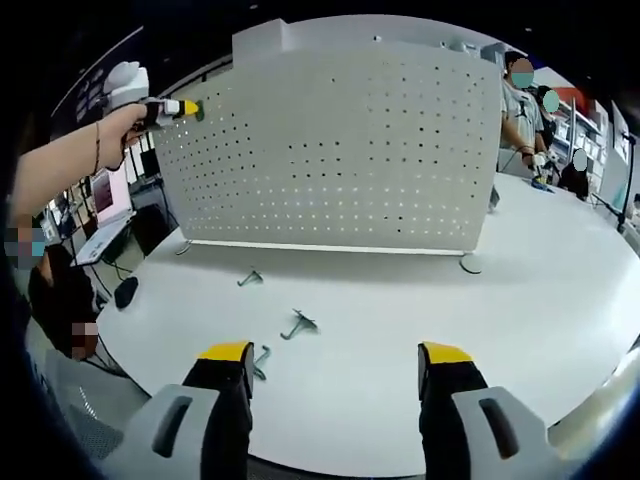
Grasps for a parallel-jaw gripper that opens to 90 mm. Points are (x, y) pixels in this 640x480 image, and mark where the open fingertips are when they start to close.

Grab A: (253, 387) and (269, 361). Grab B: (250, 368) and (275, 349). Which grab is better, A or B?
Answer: A

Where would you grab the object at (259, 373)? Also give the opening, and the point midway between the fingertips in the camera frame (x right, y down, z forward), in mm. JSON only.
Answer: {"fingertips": [[255, 382], [269, 366]], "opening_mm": 29, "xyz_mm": [-86, 158, 212]}

